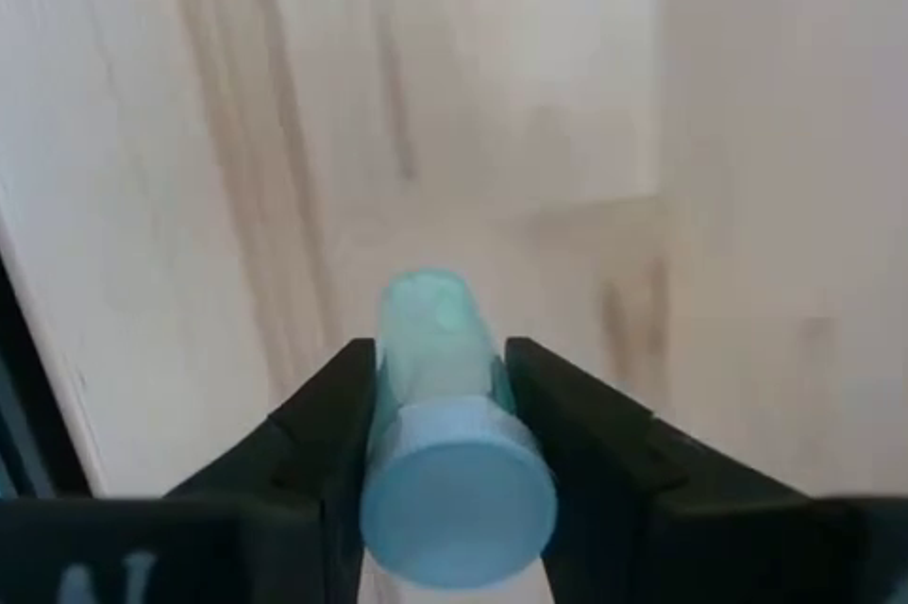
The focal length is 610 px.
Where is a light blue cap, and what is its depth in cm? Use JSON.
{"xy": [457, 508], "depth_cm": 7.5}
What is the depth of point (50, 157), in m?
0.17
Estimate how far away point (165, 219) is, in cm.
17.2
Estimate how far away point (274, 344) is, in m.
0.18
